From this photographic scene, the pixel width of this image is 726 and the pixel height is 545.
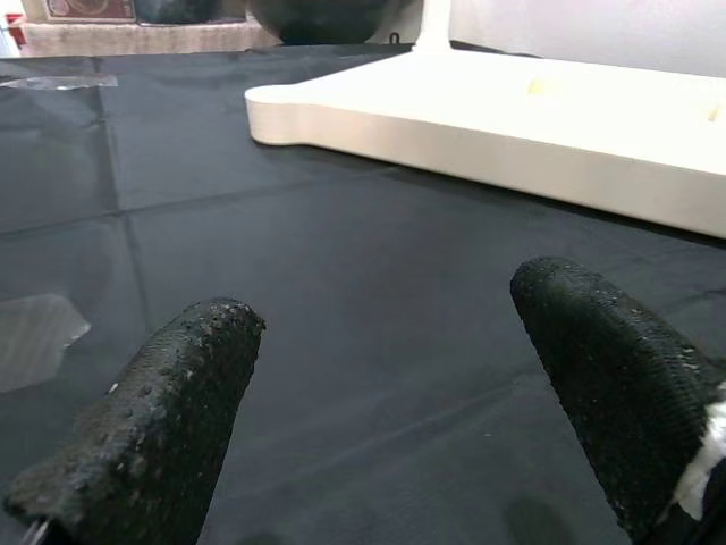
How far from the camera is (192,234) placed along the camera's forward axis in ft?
0.893

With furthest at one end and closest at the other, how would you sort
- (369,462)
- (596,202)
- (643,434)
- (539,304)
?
(596,202)
(369,462)
(539,304)
(643,434)

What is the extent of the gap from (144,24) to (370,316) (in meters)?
0.869

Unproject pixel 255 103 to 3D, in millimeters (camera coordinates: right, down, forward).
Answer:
(-88, -136, 375)

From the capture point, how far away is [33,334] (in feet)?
0.657

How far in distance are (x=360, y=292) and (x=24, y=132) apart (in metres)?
0.361

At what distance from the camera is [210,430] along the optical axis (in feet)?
0.250

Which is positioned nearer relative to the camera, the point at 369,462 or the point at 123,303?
the point at 369,462

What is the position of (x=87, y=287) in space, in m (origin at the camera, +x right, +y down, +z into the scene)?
(-0.138, 0.009, 0.228)

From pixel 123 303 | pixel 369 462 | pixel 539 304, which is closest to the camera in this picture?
pixel 539 304

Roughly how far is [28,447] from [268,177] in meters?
0.225

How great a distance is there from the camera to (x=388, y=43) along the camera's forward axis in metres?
0.934

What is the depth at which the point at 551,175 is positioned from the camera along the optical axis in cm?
29.9

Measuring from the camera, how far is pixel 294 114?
371 mm

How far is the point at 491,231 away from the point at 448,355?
111 mm

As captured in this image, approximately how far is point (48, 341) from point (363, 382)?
5.42 inches

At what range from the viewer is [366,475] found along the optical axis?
15.5cm

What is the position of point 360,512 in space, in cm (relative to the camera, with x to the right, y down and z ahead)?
(-0.1, 7.7, 14.5)

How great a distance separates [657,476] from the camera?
0.204 ft

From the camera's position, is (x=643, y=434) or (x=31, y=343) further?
(x=31, y=343)

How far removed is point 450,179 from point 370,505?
0.251 metres

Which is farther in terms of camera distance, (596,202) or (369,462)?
(596,202)

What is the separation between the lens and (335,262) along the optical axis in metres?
0.255
